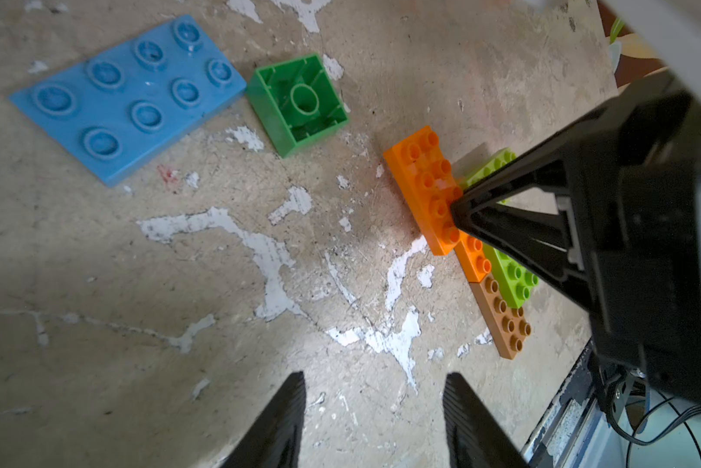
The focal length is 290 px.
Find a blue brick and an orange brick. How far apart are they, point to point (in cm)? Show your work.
Blue brick: pixel (123, 104), depth ≈ 10.1 cm
Orange brick: pixel (420, 169), depth ≈ 16.2 cm
Difference in the image plane ≈ 11.3 cm
Depth difference = 16.2 - 10.1 = 6.1 cm
Distance = sqrt(difference in the image plane^2 + depth difference^2) = sqrt(11.3^2 + 6.1^2) = 12.8 cm
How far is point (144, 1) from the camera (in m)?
0.116
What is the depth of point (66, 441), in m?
0.091
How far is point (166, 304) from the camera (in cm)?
10.9
